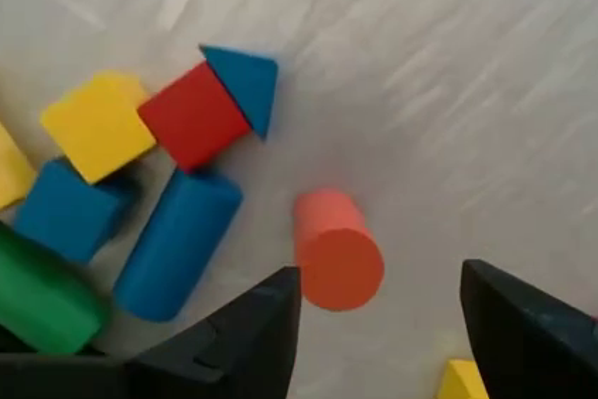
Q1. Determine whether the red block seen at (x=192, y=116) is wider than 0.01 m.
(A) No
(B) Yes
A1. B

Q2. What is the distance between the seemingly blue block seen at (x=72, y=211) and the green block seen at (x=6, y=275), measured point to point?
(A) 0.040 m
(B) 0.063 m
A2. A

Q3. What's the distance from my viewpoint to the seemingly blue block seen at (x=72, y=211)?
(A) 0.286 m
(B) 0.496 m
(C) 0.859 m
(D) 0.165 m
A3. D

